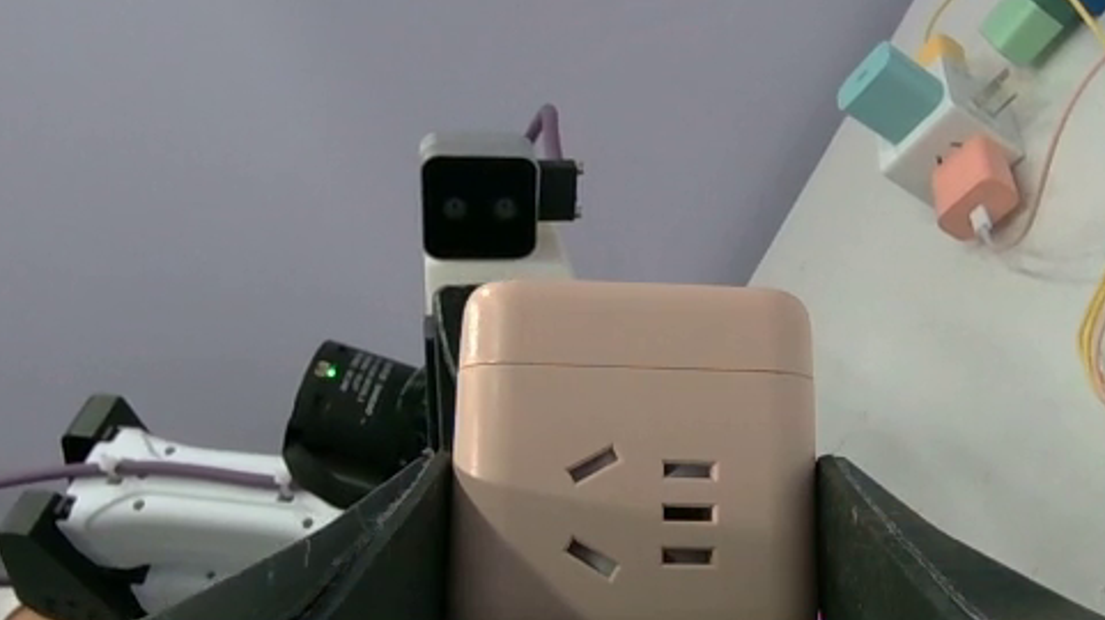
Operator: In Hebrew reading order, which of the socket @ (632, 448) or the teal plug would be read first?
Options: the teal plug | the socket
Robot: the teal plug
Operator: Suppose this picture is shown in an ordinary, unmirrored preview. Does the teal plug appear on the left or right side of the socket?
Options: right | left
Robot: right
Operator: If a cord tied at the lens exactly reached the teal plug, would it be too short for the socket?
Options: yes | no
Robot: no
